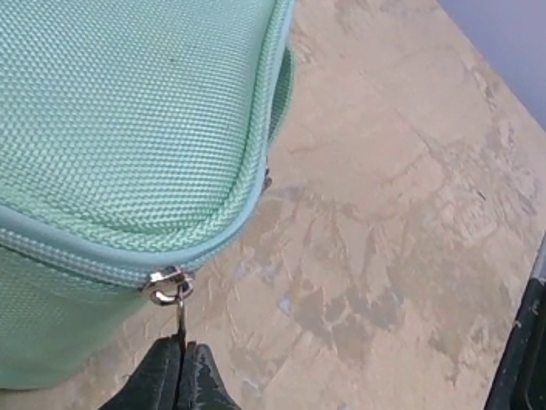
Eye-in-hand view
* **range to point column 221, row 180:** 15 cm
* **point column 14, row 62 camera range:** 13 cm
* **distance camera to point column 303, row 218:** 32 cm
* **measured distance point column 392, row 10 to point column 161, row 407:** 51 cm
* **depth at point column 449, row 50:** 58 cm
* **point column 392, row 10 camera depth:** 55 cm
* **far object point column 161, row 407 vs point column 187, row 307:** point column 187, row 307
* **3D distance between point column 303, row 218 and point column 187, row 307:** 10 cm
